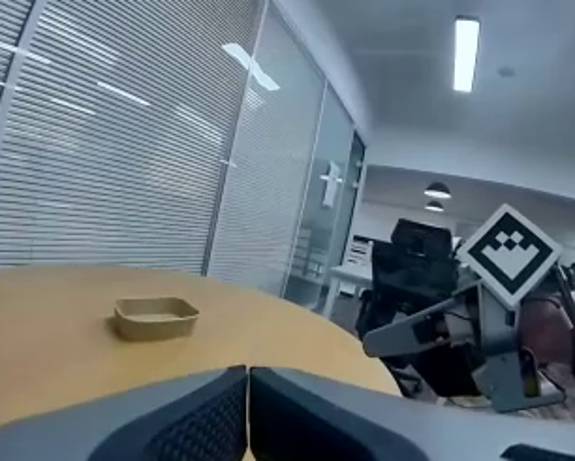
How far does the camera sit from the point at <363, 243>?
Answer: 508.0 centimeters
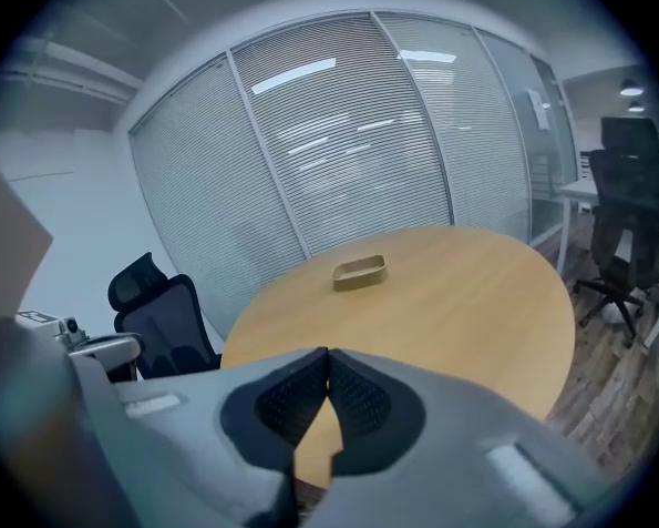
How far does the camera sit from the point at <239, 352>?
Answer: 40.1 centimeters
